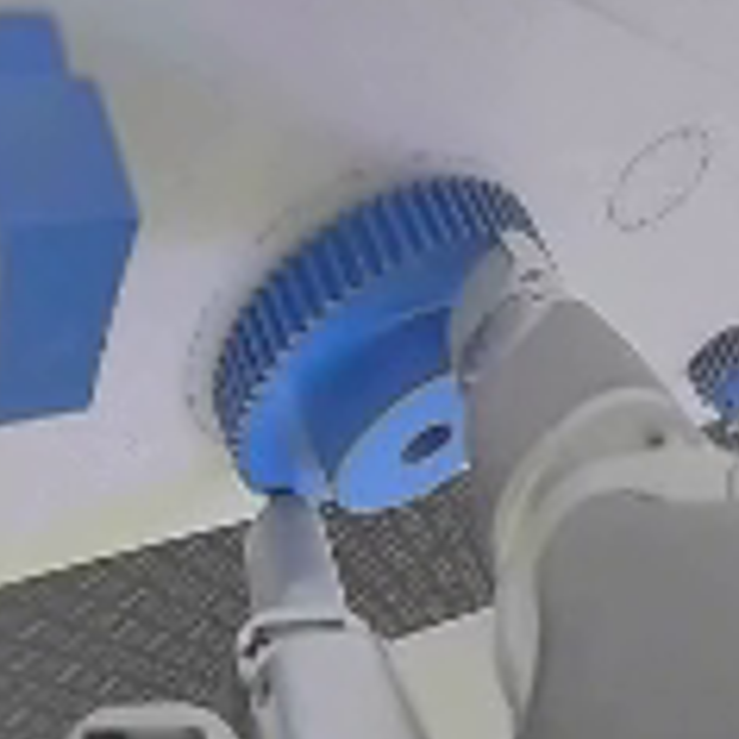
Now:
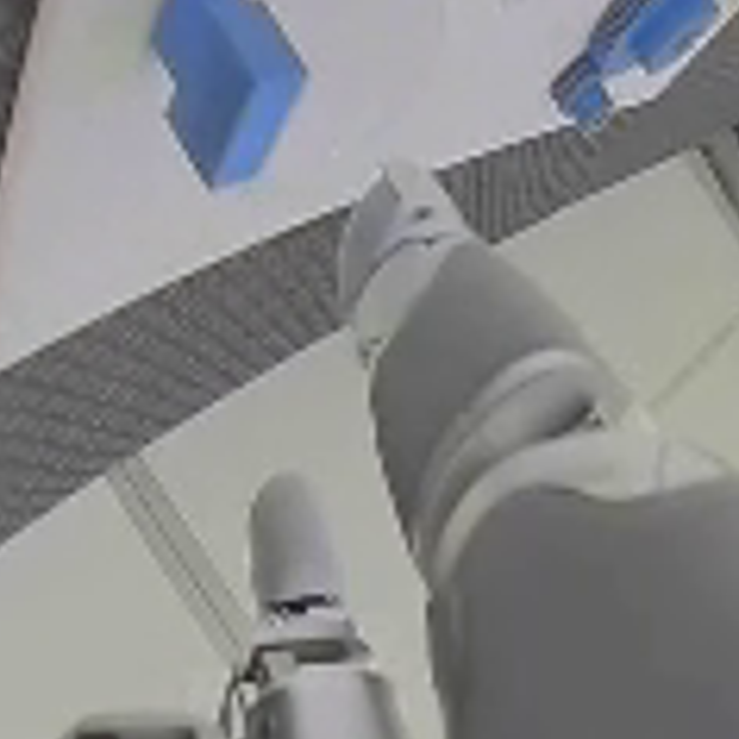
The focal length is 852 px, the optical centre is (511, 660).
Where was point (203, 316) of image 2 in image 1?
[203, 607]
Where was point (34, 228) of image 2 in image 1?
out of view
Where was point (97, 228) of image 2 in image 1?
out of view
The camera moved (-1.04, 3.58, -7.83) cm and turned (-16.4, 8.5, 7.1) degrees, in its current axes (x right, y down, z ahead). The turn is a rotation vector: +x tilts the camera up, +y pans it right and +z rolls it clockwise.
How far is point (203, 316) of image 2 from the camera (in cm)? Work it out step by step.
In image 1: (203, 607)
Lens distortion: too large to triangulate
Estimated depth: about 26.6 cm
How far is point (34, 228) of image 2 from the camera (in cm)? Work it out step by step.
In image 1: out of view, so can't triangulate
Estimated depth: about 14.5 cm
